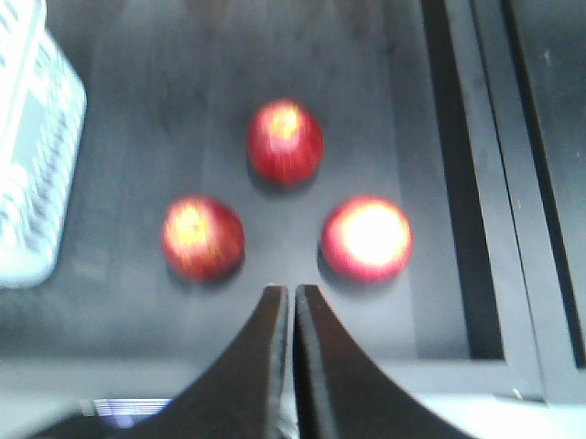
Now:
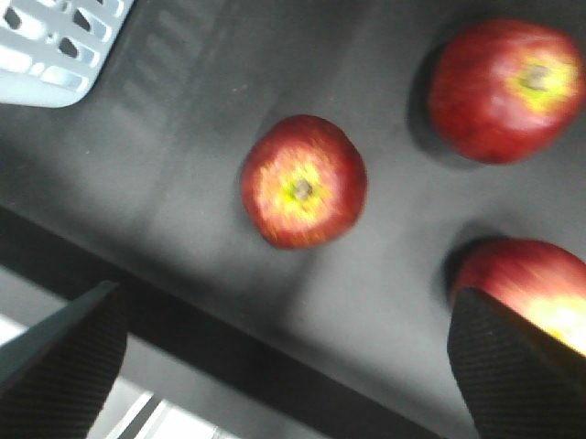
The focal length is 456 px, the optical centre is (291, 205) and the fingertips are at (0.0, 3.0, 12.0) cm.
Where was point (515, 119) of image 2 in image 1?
[283, 146]
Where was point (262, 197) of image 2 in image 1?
[171, 243]
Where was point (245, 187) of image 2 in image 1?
[162, 247]
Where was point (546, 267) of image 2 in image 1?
[351, 207]
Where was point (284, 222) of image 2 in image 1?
[190, 250]
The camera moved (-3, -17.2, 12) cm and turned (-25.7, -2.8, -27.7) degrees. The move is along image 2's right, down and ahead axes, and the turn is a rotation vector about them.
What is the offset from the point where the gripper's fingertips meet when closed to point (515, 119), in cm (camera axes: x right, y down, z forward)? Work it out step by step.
Same point in image 1: (283, 146)
Lens distortion: small
With the camera's turn undone = (283, 146) rotated by (25.7, 2.8, 27.7) degrees = (394, -73)
Shift in y = -73 - 119 = -192 px
Pixels from centre = -73 - 205 = -278 px
Depth = (focal length * move down - pixels from centre * move ahead) / shift = (456 * (-17.2) - (-278) * 12) / (-192) = (-7843.2 - (-3336)) / (-192) = -4507.2 / (-192) = 23.5 cm
Right of the camera: about 11.3 cm
Down from the camera: about -4.4 cm
From the fingertips = (right, down, depth) - fingertips = (11.3, -4.4, 23.5) - (0.0, 3.0, 12.0) = (11.3, -7.4, 11.5) cm
Between the fingers? no
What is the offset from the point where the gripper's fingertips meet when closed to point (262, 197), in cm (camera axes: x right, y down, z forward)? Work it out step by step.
Same point in image 1: (171, 243)
Lens distortion: small
With the camera's turn undone = (171, 243) rotated by (25.7, 2.8, 27.7) degrees = (232, -23)
Shift in y = -23 - 197 = -220 px
Pixels from centre = -23 - 205 = -228 px
Depth = (focal length * move down - pixels from centre * move ahead) / shift = (456 * (-17.2) - (-228) * 12) / (-220) = (-7843.2 - (-2736)) / (-220) = -5107.2 / (-220) = 23.2 cm
Right of the camera = (x - centre x) * depth / focal length = (262 - 291) * 23.2 / 456 = -1.5 cm
Down from the camera = (y - centre y) * depth / focal length = (197 - 205) * 23.2 / 456 = -0.4 cm
From the fingertips = (right, down, depth) - fingertips = (-1.5, -0.4, 23.2) - (0.0, 3.0, 12.0) = (-1.5, -3.4, 11.2) cm
Between the fingers? no
